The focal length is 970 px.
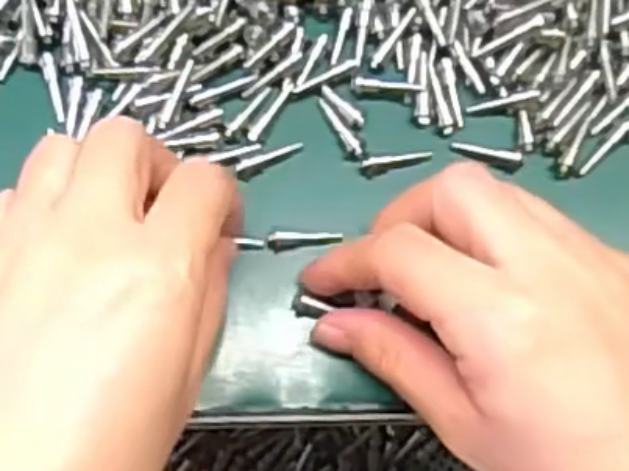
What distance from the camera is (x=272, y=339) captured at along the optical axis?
1.017 ft

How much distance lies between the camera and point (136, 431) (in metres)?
0.239

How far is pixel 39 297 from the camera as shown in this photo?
0.243 metres

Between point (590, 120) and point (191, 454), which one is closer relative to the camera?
point (590, 120)

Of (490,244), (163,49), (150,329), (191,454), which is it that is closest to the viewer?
(150,329)

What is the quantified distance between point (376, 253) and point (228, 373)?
65 mm

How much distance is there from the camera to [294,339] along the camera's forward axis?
0.310 metres

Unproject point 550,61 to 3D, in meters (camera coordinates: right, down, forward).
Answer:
(0.080, -0.059, 0.338)

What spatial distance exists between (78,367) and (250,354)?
8.1 centimetres

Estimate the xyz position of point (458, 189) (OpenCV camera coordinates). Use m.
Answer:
(0.041, -0.013, 0.280)

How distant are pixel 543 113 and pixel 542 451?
0.127m

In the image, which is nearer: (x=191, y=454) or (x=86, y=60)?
(x=86, y=60)

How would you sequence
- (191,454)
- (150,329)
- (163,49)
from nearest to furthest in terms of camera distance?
(150,329) → (163,49) → (191,454)

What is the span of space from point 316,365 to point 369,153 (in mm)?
73

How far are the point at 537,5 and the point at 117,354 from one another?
0.188 metres

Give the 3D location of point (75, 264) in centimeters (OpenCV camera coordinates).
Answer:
(-6.1, 0.7, 24.5)

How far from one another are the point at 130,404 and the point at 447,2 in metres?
0.182

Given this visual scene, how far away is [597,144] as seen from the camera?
0.333 metres

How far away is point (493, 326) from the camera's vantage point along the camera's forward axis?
0.827ft

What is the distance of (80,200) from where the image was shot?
25.8 cm

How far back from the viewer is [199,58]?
0.326 metres

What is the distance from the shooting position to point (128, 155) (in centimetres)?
26.8
